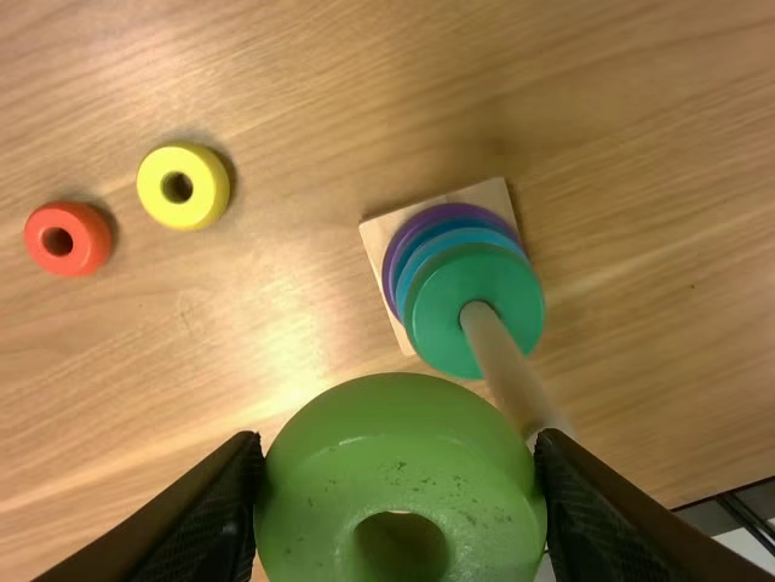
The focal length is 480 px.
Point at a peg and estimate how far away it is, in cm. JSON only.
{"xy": [500, 352], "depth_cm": 14.8}
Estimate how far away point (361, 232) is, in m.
0.263
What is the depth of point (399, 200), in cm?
27.7
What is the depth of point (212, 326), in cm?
29.6
